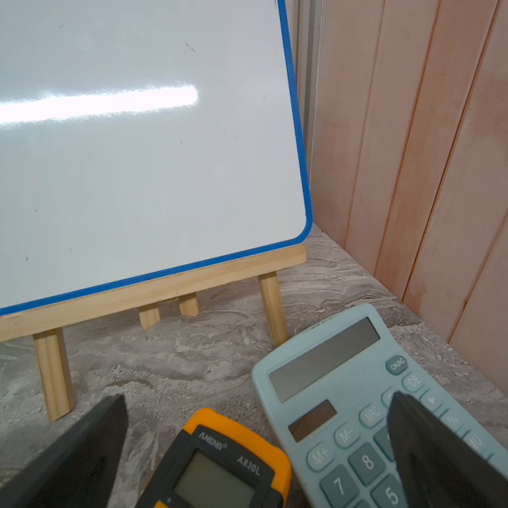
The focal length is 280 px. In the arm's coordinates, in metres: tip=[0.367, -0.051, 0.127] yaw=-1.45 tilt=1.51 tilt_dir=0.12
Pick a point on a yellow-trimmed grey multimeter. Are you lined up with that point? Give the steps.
Yellow-trimmed grey multimeter: pixel (221, 468)
Where the gripper would land, going straight down: below the image
Gap right in the image: about -0.028 m
Gap up in the image: about 0.028 m
Image right, in the arm's axes = (cos(yaw), sin(yaw)) = (cos(-1.45), sin(-1.45)) = (0.121, -0.993)
Image up, in the arm's axes = (-sin(yaw), cos(yaw)) = (0.993, 0.121)
Move = gap right * image right + gap up * image up = -0.028 * (0.121, -0.993) + 0.028 * (0.993, 0.121) = (0.024, 0.031) m
Goal = tip + move = (0.367, -0.051) + (0.024, 0.031) = (0.391, -0.020) m
Distance to move = sqrt(0.024^2 + 0.031^2) = 0.039 m
Lined up (within 0.02 m)? 0.039 >= 0.02, so no
